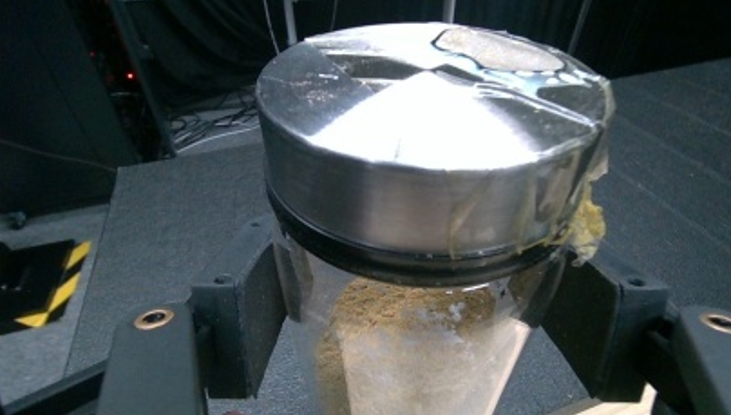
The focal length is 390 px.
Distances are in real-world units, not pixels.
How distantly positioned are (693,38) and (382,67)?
172.2 centimetres

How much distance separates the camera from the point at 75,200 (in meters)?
1.44

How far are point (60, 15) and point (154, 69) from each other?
0.69 metres

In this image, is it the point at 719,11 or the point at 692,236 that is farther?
the point at 719,11

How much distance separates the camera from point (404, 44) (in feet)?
0.25

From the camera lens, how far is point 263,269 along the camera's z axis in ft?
0.26

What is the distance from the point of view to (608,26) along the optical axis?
144.5 centimetres

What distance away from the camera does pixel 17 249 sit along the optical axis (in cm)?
130.9

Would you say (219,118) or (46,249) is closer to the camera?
(46,249)

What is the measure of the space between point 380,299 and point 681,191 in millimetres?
252

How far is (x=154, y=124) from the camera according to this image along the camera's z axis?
4.848ft

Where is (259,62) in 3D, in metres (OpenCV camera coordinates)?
(-0.505, -0.691, 1.884)

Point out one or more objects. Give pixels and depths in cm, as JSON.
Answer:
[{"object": "jar", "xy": [424, 229], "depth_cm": 5.4}]

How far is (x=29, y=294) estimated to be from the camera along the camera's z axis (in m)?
1.18

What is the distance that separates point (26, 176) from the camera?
133.1cm

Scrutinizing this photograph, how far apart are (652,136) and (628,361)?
266 millimetres

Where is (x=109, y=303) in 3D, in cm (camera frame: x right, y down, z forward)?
(-11.0, 4.1, 17.0)

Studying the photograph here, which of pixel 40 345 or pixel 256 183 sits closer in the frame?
pixel 256 183
